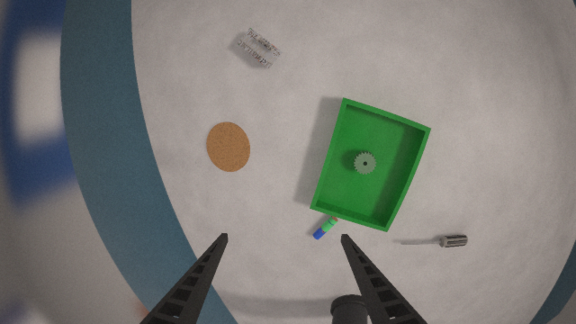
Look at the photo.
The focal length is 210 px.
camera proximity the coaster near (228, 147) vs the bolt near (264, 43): the bolt
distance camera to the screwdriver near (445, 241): 27.1 centimeters
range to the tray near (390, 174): 28.7 centimeters
